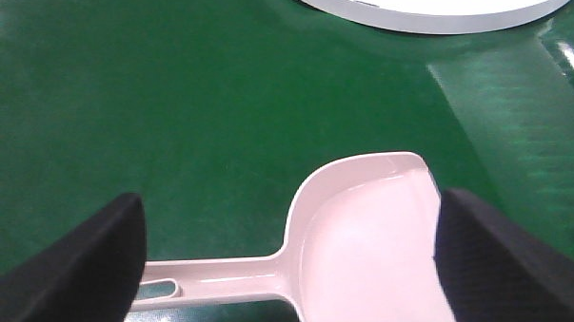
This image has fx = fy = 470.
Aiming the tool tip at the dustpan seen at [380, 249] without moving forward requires 8.4 cm right and 20.2 cm down.
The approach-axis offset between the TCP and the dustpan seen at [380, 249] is 24.0 cm.
